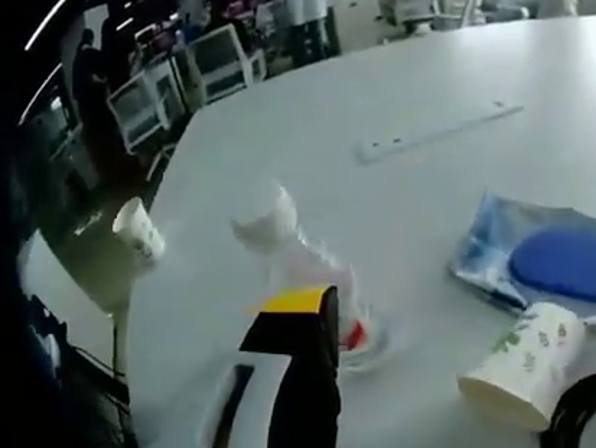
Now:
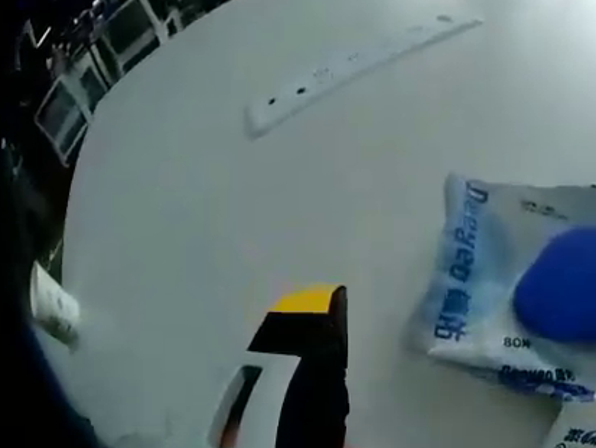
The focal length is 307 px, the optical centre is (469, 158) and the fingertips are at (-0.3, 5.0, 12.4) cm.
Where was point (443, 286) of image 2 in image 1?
[470, 242]
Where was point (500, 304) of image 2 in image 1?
[500, 260]
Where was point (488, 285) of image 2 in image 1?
[495, 250]
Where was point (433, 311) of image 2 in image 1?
[463, 254]
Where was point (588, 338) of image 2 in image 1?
[550, 290]
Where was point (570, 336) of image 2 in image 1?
[538, 285]
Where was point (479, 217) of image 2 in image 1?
[496, 213]
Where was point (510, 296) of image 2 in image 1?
[507, 258]
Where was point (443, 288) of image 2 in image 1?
[470, 243]
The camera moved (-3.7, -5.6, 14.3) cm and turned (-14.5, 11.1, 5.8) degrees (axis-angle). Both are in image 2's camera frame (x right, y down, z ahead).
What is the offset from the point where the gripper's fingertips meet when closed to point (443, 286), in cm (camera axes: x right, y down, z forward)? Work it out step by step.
Same point in image 1: (470, 242)
Lens distortion: small
Corrected for the turn = (470, 242) rotated by (14.5, -11.1, -5.8) degrees = (415, 165)
Parallax in y = 165 - 286 = -121 px
Pixels from centre = 165 - 158 = 7 px
Depth = (focal length * move down - pixels from centre * move ahead) / parallax = (307 * (-5.6) - 7 * 14.3) / (-121) = (-1719.2 - 100.1) / (-121) = -1819.3 / (-121) = 15.0 cm
Right of the camera: about -1.4 cm
Down from the camera: about 6.7 cm
From the fingertips = (right, down, depth) - fingertips = (-1.4, 6.7, 15.0) - (-0.3, 5.0, 12.4) = (-1.1, 1.7, 2.6) cm
Would closing now pinch that exact spot? no
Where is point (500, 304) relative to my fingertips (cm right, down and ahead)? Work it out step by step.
Same point in image 1: (500, 260)
Lens distortion: noticeable, but triangulation still works here
Corrected for the turn = (500, 260) rotated by (14.5, -11.1, -5.8) degrees = (446, 178)
Parallax in y = 178 - 304 = -126 px
Pixels from centre = 178 - 158 = 20 px
Depth = (focal length * move down - pixels from centre * move ahead) / parallax = (307 * (-5.6) - 20 * 14.3) / (-126) = (-1719.2 - 286) / (-126) = -2005.2 / (-126) = 15.9 cm
Right of the camera: about 1.7 cm
Down from the camera: about 8.2 cm
From the fingertips = (right, down, depth) - fingertips = (1.7, 8.2, 15.9) - (-0.3, 5.0, 12.4) = (2.0, 3.2, 3.5) cm
Would closing now pinch that exact spot? no
